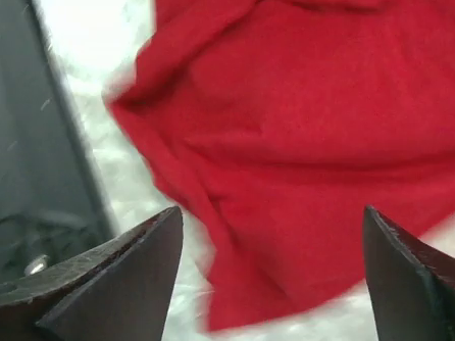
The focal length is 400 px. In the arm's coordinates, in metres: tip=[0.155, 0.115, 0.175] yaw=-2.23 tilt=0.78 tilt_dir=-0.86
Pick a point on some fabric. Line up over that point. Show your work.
Fabric: at (330, 69)
Where the gripper would land: (240, 169)
Offset right in the image ≈ 0.070 m
Offset up in the image ≈ 0.073 m
Image right, in the arm's axes = (cos(yaw), sin(yaw)) = (cos(-2.23), sin(-2.23)) = (-0.612, -0.790)
Image up, in the arm's axes = (-sin(yaw), cos(yaw)) = (0.790, -0.612)
Move = offset right × image right + offset up × image up = 0.070 × (-0.612, -0.790) + 0.073 × (0.790, -0.612) = (0.015, -0.100) m
Target = tip + move = (0.155, 0.115) + (0.015, -0.100) = (0.170, 0.015) m
Distance to move = √(0.015² + (-0.100)²) = 0.101 m
Already lined up (within 0.02 m)? 0.101 ≥ 0.02, so no
